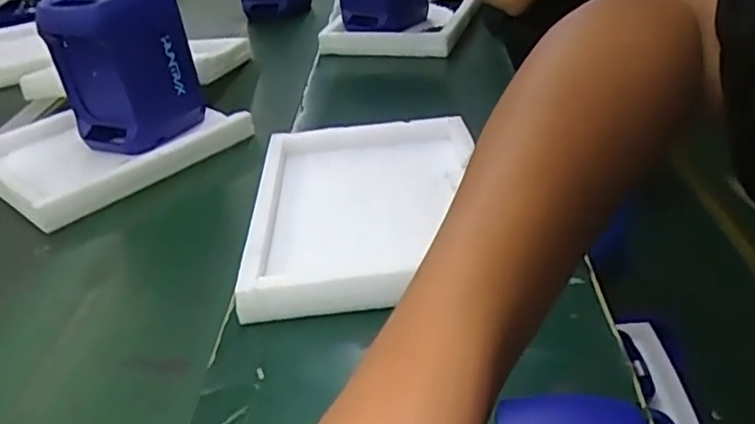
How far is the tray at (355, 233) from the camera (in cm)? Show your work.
Edges: (240, 323), (463, 121)
Real size ≈ 38.3 cm
Apparent size = √((463 - 240)² + (323 - 121)²) = 301 px
Focal length ≈ 650 px
Distance from the camera = focal length × real size / apparent size = 650 × 38.3 / 301 = 82.7 cm
